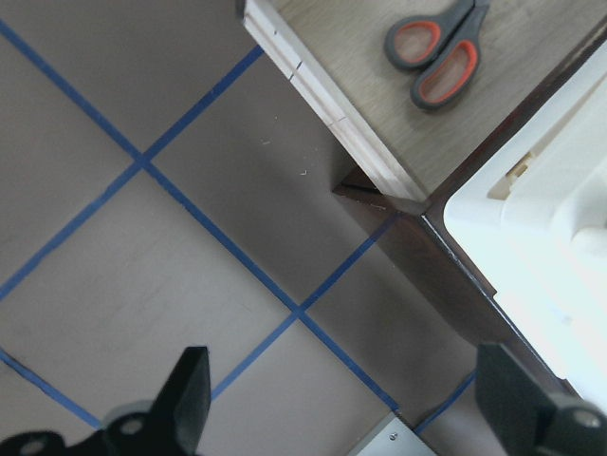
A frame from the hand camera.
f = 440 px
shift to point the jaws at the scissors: right 3.6 in and up 7.2 in
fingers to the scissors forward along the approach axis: 8.0 in
